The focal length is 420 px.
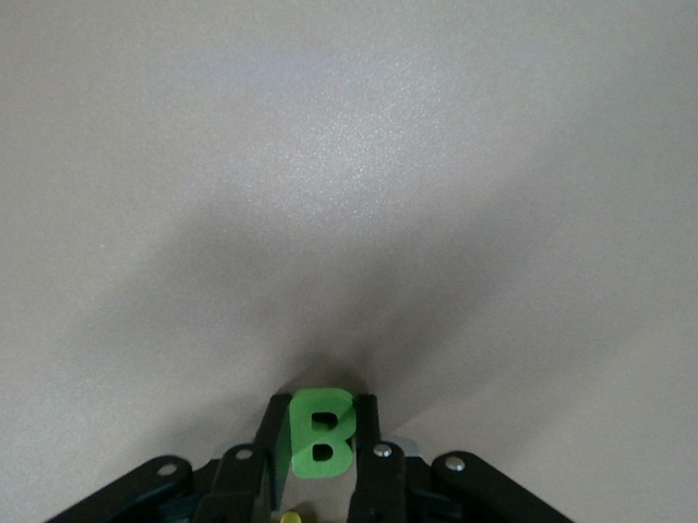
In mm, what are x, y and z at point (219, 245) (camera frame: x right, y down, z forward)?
(-47, -6, 149)

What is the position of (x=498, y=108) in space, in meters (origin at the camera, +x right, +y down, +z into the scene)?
(0.050, -0.052, 0.142)

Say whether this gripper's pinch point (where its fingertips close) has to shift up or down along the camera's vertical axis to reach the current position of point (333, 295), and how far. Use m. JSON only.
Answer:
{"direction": "up", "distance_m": 0.048}

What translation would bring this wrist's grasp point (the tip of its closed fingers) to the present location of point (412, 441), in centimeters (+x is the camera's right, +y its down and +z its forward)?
(3.5, 1.1, 0.3)

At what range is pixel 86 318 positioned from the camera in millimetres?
154

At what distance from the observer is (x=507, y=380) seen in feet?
0.529

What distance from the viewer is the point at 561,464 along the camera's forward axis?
0.554 ft

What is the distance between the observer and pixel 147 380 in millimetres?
158

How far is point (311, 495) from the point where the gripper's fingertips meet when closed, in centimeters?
3.6

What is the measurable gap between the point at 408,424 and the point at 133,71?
161 mm

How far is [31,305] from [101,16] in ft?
0.340

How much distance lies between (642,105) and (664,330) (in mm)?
83

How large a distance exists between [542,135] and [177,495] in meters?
0.154

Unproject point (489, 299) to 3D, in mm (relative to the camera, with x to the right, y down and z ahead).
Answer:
(50, 13, 155)

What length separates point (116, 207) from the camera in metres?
0.147

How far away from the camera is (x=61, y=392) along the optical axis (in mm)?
158

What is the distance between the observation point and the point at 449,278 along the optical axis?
15.3 centimetres

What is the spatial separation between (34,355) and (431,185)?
15.9 cm

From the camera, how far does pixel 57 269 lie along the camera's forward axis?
5.93 inches

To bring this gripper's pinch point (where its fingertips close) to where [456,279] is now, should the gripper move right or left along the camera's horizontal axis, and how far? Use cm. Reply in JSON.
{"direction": "right", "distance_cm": 4.9}

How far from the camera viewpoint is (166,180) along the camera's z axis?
145 mm

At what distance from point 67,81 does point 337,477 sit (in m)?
0.176
